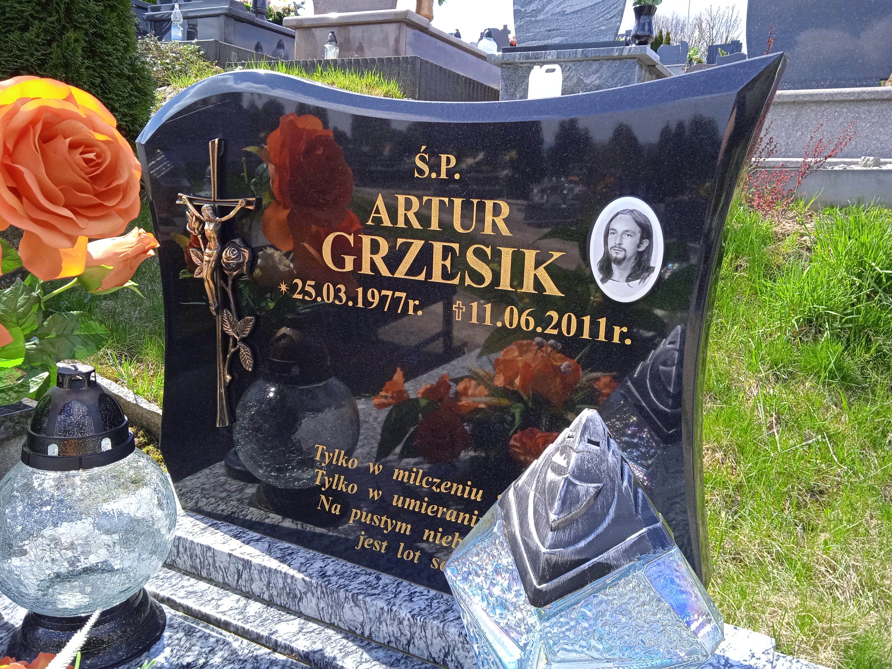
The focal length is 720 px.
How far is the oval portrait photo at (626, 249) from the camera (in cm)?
77.5
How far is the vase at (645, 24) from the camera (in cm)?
441.7
